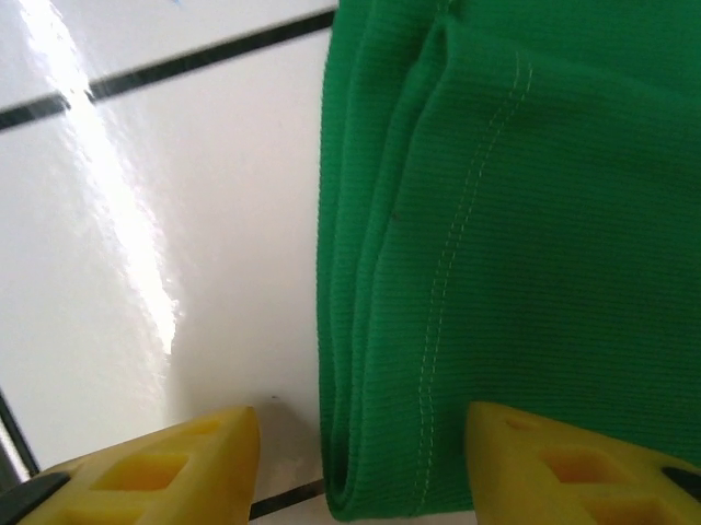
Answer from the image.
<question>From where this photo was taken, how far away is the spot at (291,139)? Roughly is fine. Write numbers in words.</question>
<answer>nine centimetres</answer>
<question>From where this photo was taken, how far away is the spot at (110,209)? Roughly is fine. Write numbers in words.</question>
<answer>nine centimetres</answer>
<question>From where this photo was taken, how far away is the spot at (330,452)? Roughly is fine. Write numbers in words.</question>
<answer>ten centimetres</answer>
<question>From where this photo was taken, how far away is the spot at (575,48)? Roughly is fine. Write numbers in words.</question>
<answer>nine centimetres</answer>
